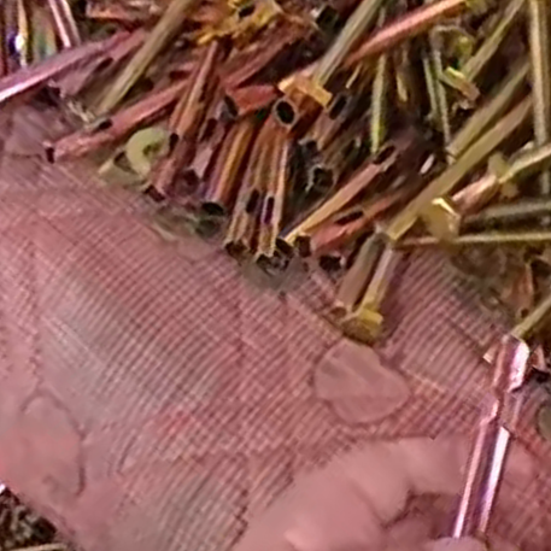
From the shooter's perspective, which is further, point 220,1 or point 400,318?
point 220,1

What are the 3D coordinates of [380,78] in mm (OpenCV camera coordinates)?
(45, -84, 391)

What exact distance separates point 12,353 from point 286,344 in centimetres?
11.3

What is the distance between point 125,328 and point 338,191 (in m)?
0.098

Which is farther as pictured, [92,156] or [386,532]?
[92,156]

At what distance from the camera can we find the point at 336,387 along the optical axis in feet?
1.129

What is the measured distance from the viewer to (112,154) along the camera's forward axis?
0.408 metres

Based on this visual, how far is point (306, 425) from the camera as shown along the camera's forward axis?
13.28 inches

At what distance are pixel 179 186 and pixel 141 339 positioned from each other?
7.3 centimetres

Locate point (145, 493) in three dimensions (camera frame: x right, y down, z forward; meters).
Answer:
(-0.046, 0.079, 0.351)

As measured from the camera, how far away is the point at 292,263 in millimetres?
373

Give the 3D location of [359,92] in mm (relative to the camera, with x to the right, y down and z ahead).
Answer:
(37, -80, 402)

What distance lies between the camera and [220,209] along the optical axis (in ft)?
1.286

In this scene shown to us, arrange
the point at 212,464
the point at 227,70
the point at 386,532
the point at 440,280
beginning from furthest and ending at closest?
the point at 227,70
the point at 440,280
the point at 212,464
the point at 386,532

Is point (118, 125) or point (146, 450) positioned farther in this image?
point (118, 125)

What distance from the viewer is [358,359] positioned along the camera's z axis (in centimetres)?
35.0

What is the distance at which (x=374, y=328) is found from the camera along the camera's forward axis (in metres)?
0.354

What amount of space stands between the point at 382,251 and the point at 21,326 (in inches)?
5.77

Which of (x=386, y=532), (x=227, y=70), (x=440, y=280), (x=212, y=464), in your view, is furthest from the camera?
(x=227, y=70)

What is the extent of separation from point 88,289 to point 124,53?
117mm

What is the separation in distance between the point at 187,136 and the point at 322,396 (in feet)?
0.440

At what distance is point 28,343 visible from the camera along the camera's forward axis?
38.4 centimetres

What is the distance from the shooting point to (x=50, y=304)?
38.3 centimetres
